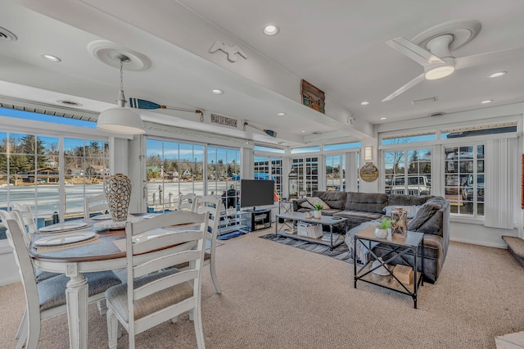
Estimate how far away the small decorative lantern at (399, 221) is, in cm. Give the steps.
Opposite edges: (399, 207), (399, 235)
True size ~ 31.8 cm
Size in the image = 235 - 207 = 28 px
Focal length ~ 230 px
Depth = focal length * true size / size in the image = 230 * 31.8 / 28 = 261.2 cm
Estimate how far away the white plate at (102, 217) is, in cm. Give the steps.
Opposite edges: (90, 218), (111, 215)
True size ~ 22.5 cm
Size in the image = sqrt((111 - 90)**2 + (218 - 215)**2) = 21 px
Depth = focal length * true size / size in the image = 230 * 22.5 / 21 = 246.4 cm
